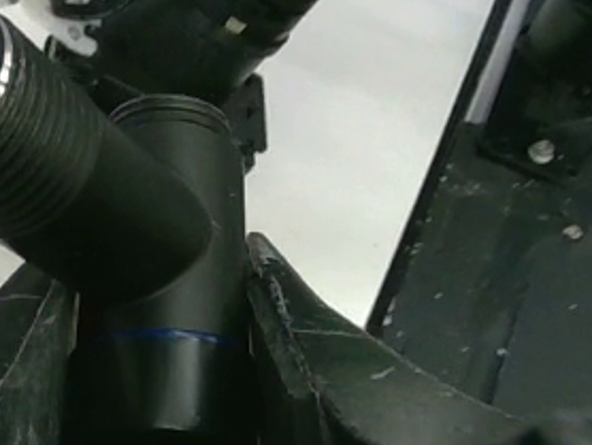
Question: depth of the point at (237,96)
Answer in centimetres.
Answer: 34.9 cm

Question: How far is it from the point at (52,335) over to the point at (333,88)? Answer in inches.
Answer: 17.0 in

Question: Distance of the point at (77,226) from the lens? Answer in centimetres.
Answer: 8.9 cm

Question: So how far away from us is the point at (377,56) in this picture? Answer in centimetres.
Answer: 54.5 cm

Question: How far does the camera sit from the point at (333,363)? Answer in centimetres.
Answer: 9.1 cm

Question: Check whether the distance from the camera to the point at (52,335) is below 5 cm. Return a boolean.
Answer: False

